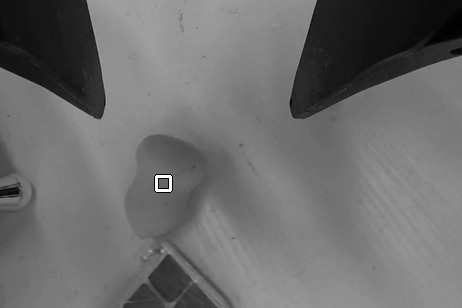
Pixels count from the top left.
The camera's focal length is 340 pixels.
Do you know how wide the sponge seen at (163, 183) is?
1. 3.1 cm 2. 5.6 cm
1
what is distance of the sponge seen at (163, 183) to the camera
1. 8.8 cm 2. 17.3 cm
2
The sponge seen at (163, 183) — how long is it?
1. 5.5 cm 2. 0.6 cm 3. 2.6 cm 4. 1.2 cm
1
